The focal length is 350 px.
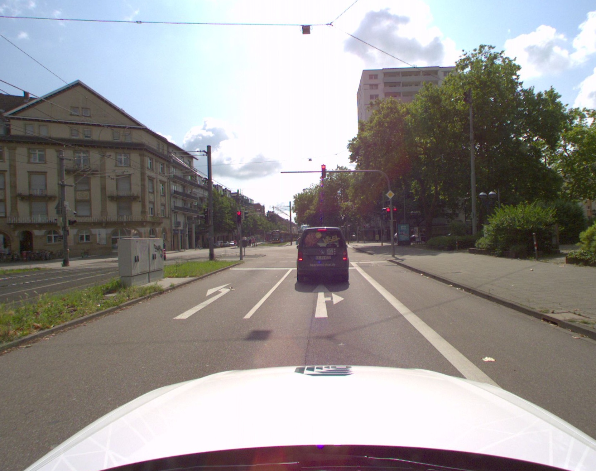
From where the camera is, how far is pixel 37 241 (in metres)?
48.3

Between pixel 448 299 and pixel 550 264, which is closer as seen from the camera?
pixel 448 299

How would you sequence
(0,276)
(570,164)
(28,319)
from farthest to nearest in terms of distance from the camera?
(570,164) > (0,276) > (28,319)

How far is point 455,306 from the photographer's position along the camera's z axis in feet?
23.5

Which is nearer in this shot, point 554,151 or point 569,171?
point 554,151

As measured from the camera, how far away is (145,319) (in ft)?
22.1

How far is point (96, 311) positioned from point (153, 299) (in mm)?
1712

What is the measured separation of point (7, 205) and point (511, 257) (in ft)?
187

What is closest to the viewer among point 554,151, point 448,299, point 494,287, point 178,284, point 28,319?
point 28,319

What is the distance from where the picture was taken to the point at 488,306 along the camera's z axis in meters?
7.03

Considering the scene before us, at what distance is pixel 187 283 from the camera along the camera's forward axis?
456 inches

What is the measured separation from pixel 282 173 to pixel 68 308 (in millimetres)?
16421

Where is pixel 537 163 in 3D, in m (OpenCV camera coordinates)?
(25.76, -7.58, 35.71)

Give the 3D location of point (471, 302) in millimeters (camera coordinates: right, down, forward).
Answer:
(3826, 1451, 7383)

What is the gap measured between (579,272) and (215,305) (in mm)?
10330

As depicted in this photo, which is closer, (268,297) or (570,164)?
(268,297)

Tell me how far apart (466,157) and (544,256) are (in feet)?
65.9

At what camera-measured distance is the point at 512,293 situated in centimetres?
765

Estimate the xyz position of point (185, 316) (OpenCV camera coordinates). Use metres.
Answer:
(-2.16, 1.55, 6.89)

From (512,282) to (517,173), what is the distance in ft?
112

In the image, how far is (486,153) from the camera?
35.5 metres

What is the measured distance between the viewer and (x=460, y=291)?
8917 millimetres

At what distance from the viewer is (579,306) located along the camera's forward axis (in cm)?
609
